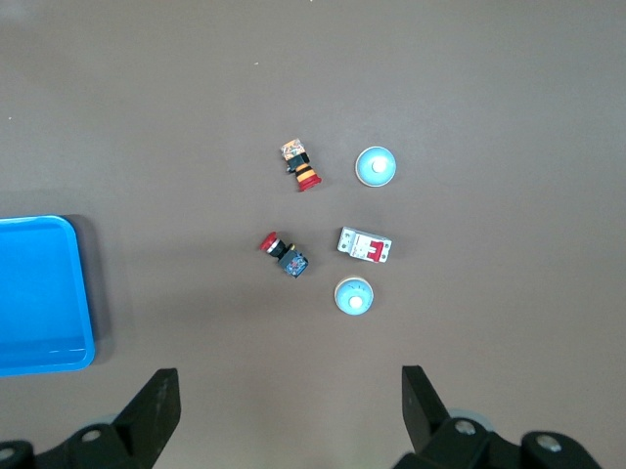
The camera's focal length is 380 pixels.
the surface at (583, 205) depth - 25 inches
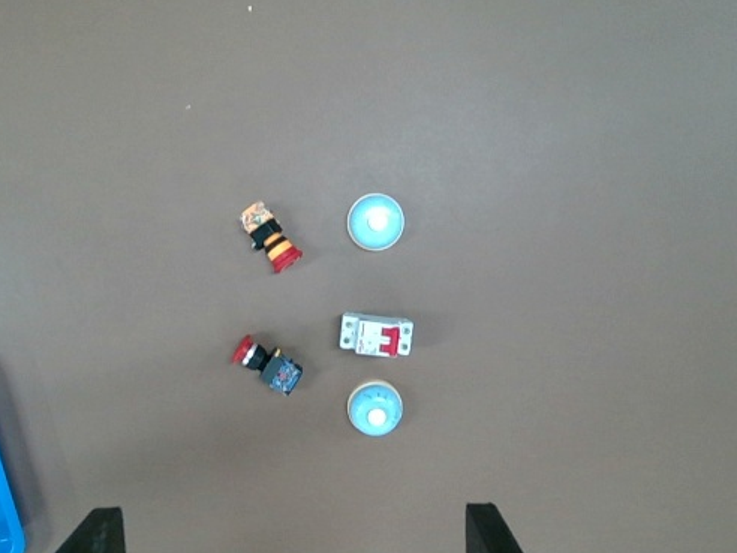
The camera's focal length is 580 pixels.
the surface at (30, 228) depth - 26 inches
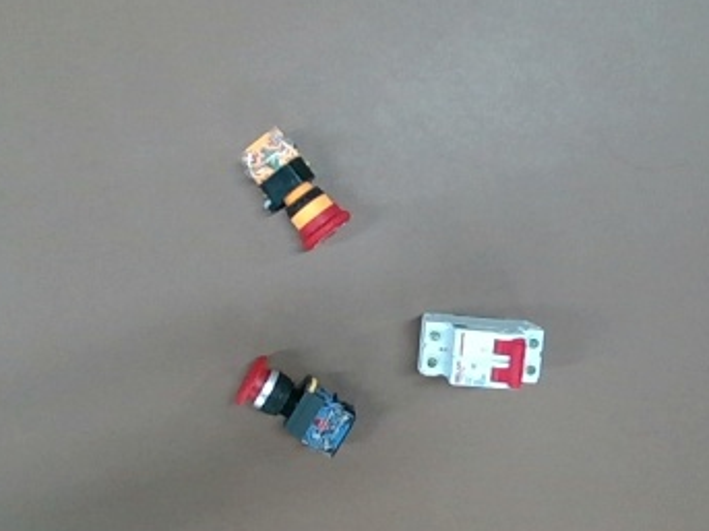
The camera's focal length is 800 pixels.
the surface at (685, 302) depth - 22 inches
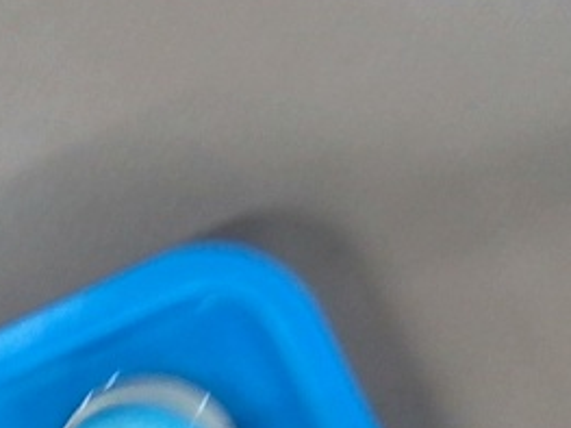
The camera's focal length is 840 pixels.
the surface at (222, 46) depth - 11 inches
